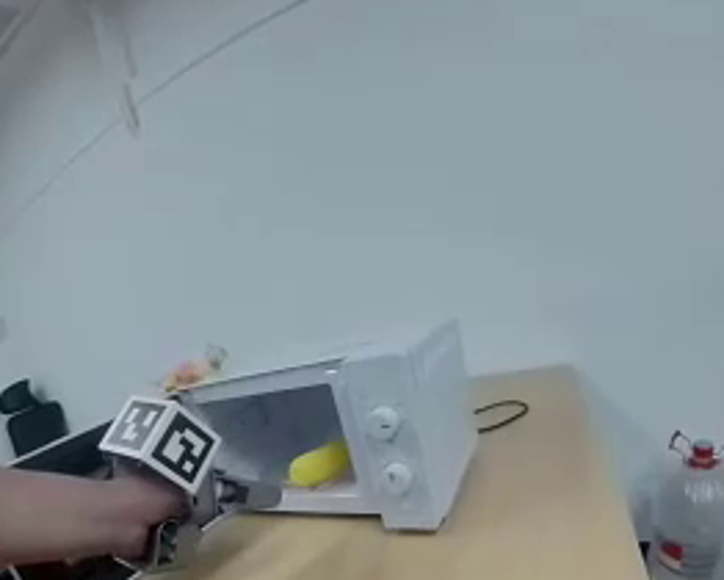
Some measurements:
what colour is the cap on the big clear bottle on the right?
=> red
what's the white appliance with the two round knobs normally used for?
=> it's a microwave, normally used for heating up food.
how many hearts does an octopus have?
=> an octopus has three hearts.
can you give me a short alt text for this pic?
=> a hand holds a gripper with black and white markers in front of an open microwave on a wooden table.
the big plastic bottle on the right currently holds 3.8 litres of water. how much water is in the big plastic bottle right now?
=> it holds 3.8 litres of water right now.
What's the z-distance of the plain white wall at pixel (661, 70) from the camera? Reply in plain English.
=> Approximately 1058 millimeters.
